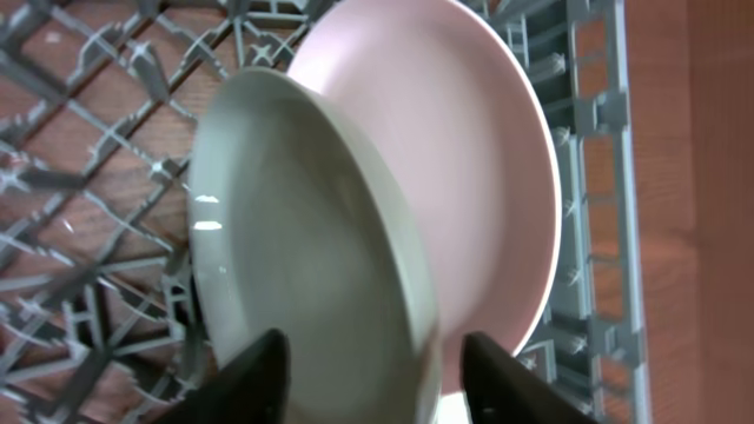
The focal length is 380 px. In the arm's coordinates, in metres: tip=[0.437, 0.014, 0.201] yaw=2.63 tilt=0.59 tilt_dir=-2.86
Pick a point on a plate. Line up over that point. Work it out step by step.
Plate: pixel (409, 64)
Where the gripper would land: (289, 279)
Offset right in the image ≈ 0.048 m
Offset up in the image ≈ 0.099 m
Image right, in the arm's axes = (cos(yaw), sin(yaw)) = (cos(2.63), sin(2.63)) = (-0.872, 0.490)
Image up, in the arm's axes = (-sin(yaw), cos(yaw)) = (-0.490, -0.872)
Move = offset right · image right + offset up · image up = 0.048 · (-0.872, 0.490) + 0.099 · (-0.490, -0.872) = (-0.090, -0.063) m
New position = tip + move = (0.437, 0.014) + (-0.090, -0.063) = (0.347, -0.049) m
Distance to move = √((-0.090)² + (-0.063)²) = 0.110 m
Lined up already (within 0.02 m)? 0.110 ≥ 0.02, so no
